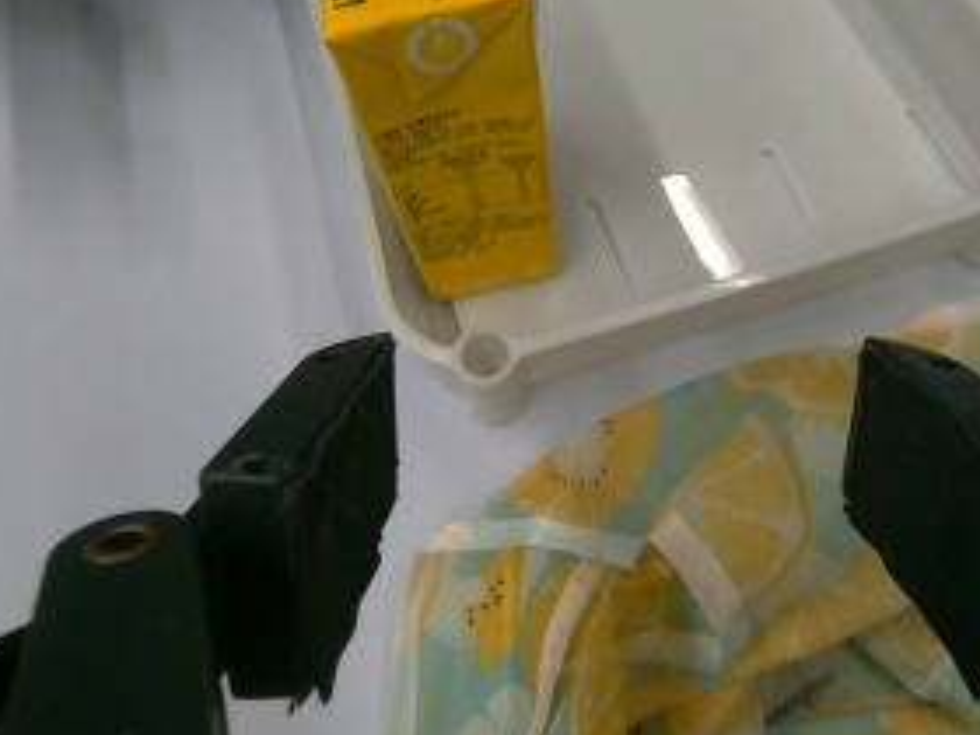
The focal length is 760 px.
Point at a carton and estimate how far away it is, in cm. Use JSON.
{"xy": [446, 103], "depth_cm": 16.7}
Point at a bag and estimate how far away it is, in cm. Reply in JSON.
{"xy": [754, 502], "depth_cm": 14.5}
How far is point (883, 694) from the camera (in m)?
0.184
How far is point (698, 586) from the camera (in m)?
0.140
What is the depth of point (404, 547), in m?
0.212
